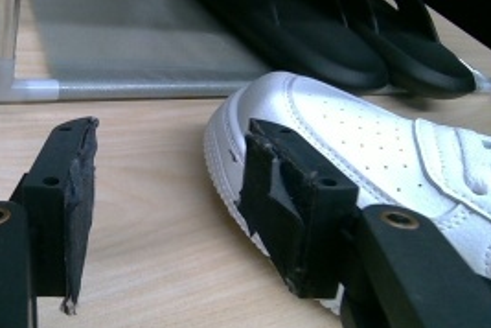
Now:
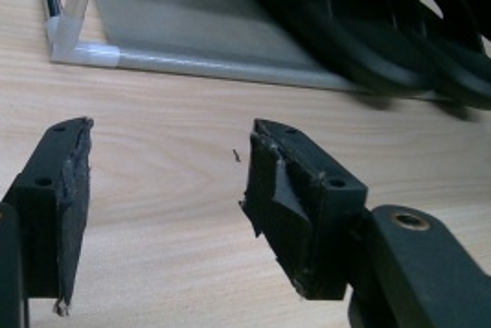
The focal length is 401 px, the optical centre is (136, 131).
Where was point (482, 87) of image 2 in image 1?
[435, 78]
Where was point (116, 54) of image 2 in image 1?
[56, 87]
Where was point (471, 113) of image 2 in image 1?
[431, 102]
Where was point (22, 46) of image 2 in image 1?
out of view
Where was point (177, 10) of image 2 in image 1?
[124, 32]
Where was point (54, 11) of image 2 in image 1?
out of view
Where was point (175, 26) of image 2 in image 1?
[121, 50]
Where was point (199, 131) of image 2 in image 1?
[144, 158]
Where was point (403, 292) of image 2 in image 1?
on the gripper
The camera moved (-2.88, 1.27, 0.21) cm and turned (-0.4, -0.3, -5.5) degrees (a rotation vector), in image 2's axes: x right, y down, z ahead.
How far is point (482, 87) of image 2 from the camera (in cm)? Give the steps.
Same point in image 1: (435, 78)
Lens distortion: small
Corrected for the turn = (435, 78) rotated by (0.4, 0.3, 5.5) degrees = (442, 104)
Shift in x = 442 − 482 = -40 px
Pixels from centre = 442 − 136 = 306 px
Depth = (focal length × move right − pixels from centre × move ahead) ÷ shift = (401 × (-2.88) − 306 × 0.21) ÷ (-40) = (-1154.88 − 64.26) ÷ (-40) = -1219.14 ÷ (-40) = 30.5 cm
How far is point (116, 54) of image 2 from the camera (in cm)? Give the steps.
Same point in image 1: (56, 87)
Lens distortion: small
Corrected for the turn = (56, 87) rotated by (0.4, 0.3, 5.5) degrees = (63, 77)
Shift in x = 63 − 116 = -53 px
Pixels from centre = 63 − 136 = -73 px
Depth = (focal length × move right − pixels from centre × move ahead) ÷ shift = (401 × (-2.88) − (-73) × 0.21) ÷ (-53) = (-1154.88 − (-15.33)) ÷ (-53) = -1139.55 ÷ (-53) = 21.5 cm
